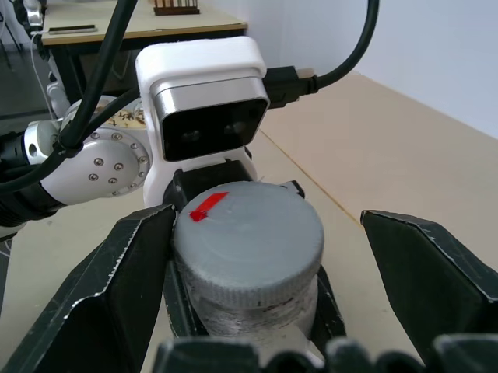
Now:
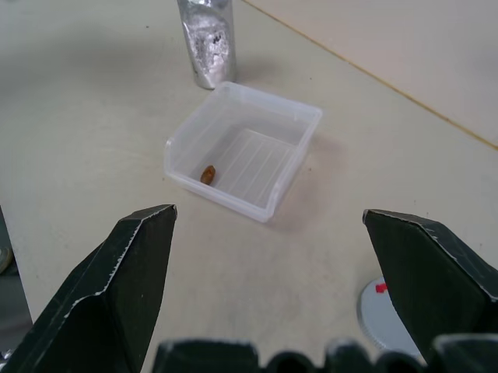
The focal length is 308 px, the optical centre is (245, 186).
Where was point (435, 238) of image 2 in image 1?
on the gripper
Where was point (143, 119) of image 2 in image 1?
hidden
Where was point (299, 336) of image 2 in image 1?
out of view
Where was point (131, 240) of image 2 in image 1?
on the gripper
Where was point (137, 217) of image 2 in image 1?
on the gripper
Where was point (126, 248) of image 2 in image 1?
on the gripper
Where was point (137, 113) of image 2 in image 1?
hidden
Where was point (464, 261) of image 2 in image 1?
on the gripper
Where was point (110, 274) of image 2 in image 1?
on the gripper
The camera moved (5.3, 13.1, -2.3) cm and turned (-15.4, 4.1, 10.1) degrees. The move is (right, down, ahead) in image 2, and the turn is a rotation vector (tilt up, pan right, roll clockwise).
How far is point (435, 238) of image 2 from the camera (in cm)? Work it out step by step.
Same point in image 1: it moves with the camera, so can't triangulate
Estimated depth ~ 7.0 cm
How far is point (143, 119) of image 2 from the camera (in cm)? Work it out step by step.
Same point in image 1: hidden, so can't triangulate
Estimated depth ~ 32.7 cm
